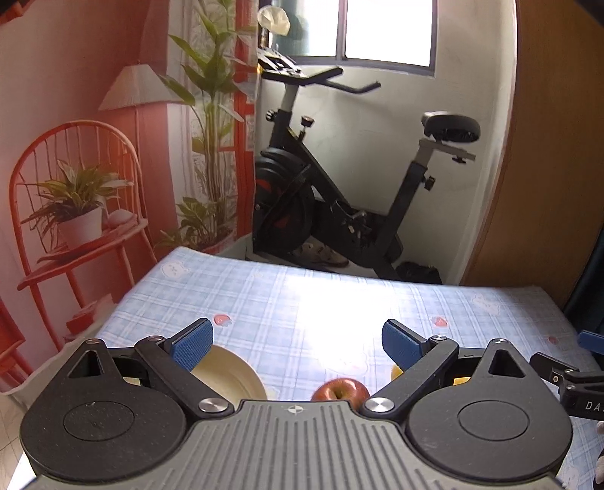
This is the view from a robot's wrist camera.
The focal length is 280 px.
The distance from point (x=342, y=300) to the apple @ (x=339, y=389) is 21.6 cm.
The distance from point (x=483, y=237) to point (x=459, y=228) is 65.0 cm.
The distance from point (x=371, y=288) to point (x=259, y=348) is 23.3 cm.
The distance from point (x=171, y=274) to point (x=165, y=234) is 43.7 cm.
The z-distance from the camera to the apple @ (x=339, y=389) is 25.9 cm.
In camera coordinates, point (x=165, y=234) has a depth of 86.0 cm.
